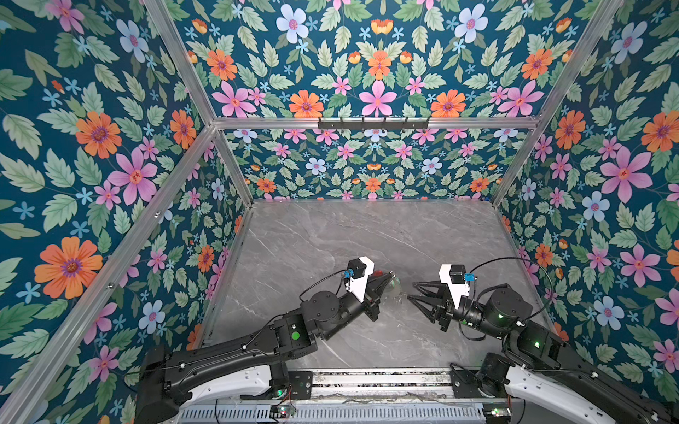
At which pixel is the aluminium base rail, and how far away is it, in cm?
(422, 383), 76.9 cm
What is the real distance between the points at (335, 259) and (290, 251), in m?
0.185
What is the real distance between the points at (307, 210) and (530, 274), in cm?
97.7
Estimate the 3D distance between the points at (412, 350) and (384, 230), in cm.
48.7
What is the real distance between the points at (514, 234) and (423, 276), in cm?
49.1
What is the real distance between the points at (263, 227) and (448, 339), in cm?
85.4
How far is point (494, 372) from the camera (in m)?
0.654
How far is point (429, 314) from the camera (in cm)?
58.1
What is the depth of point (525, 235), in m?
1.069
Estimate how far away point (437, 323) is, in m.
0.874
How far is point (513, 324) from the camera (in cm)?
48.3
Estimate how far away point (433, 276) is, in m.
0.978
